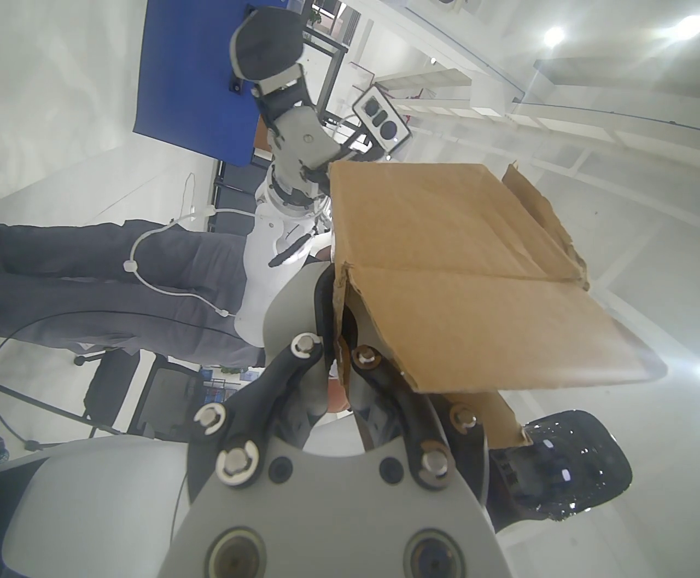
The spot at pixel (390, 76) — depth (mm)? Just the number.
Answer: 5998
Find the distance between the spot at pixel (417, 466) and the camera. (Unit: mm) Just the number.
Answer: 60
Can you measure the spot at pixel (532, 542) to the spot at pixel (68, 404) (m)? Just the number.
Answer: 5.674
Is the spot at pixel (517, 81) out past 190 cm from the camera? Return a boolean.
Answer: True
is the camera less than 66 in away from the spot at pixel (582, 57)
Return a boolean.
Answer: False
